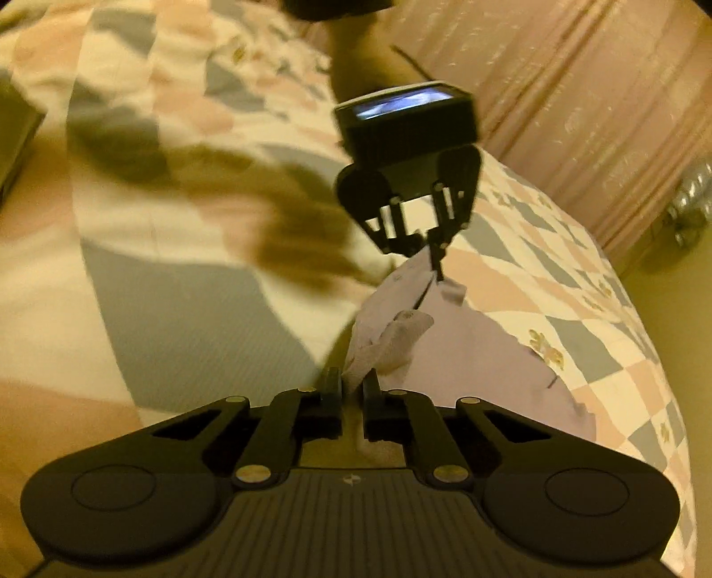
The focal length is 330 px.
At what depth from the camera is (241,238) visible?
0.875 ft

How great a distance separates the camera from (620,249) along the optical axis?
159.3 centimetres

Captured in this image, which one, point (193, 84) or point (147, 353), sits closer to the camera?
point (147, 353)

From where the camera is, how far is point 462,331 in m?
0.325

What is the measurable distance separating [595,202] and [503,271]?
5.562 ft

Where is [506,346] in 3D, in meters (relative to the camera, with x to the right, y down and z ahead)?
(0.174, 0.051, 0.350)

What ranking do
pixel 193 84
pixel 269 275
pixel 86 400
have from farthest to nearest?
pixel 193 84, pixel 269 275, pixel 86 400

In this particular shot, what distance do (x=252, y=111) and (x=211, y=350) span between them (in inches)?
16.79

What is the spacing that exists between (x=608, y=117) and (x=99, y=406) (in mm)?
2119

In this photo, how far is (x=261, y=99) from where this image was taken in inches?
19.29

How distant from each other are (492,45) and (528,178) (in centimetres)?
77.1

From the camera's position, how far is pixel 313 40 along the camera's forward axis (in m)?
1.335

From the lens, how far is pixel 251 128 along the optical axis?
403 millimetres

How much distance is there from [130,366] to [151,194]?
178 millimetres

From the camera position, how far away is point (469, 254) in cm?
46.4

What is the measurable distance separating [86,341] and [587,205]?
218.2cm

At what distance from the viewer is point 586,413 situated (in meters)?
0.357

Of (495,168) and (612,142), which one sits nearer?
(495,168)

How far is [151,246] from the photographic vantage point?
0.691 feet

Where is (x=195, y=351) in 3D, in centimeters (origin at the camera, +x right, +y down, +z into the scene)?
(-9.7, 3.0, 18.2)

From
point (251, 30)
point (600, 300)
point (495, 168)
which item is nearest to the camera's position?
point (251, 30)

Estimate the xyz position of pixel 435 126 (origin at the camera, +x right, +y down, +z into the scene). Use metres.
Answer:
(0.044, -0.097, 0.159)

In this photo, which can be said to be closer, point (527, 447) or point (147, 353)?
point (527, 447)
